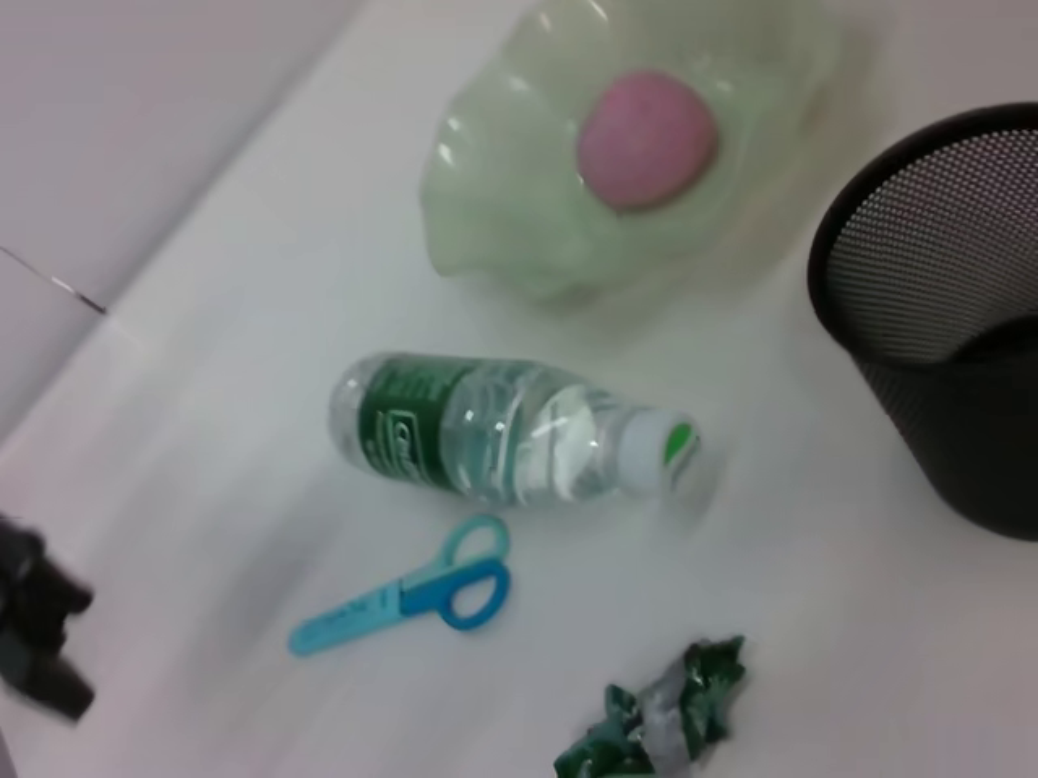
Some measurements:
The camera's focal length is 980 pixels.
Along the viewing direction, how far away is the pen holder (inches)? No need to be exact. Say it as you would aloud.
twelve inches
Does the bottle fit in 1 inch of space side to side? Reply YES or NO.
NO
